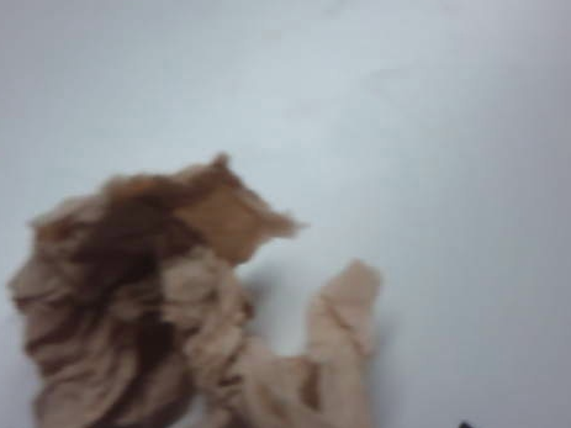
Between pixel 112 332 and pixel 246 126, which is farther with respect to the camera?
pixel 246 126

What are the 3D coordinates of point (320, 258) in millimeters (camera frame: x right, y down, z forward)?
(9, 12, 149)

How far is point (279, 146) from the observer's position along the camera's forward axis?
0.165 meters

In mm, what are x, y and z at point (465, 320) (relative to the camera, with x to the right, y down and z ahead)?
(47, 28, 145)

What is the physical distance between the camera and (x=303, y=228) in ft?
0.497

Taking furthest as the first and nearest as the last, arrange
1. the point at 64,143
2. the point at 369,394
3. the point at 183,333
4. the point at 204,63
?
the point at 204,63, the point at 64,143, the point at 369,394, the point at 183,333

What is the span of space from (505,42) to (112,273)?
0.529 ft

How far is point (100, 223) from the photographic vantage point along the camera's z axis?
0.107m

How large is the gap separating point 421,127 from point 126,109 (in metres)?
0.090

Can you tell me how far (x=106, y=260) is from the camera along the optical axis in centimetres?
11.3

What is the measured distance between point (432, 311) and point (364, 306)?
1.22 inches

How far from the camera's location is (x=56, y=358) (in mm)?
111

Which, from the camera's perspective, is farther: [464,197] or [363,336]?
[464,197]

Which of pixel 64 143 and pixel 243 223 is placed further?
pixel 64 143

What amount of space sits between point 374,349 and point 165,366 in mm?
51

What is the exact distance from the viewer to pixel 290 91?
0.176 metres

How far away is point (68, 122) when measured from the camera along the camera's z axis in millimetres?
159

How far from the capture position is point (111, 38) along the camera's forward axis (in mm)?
177

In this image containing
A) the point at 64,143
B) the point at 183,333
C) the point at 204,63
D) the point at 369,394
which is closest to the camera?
the point at 183,333

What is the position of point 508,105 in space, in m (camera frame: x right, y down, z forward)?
(0.074, -0.036, 0.187)

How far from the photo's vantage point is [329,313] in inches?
4.77

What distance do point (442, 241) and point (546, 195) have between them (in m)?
0.040

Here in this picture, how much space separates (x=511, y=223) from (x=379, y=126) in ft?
0.160
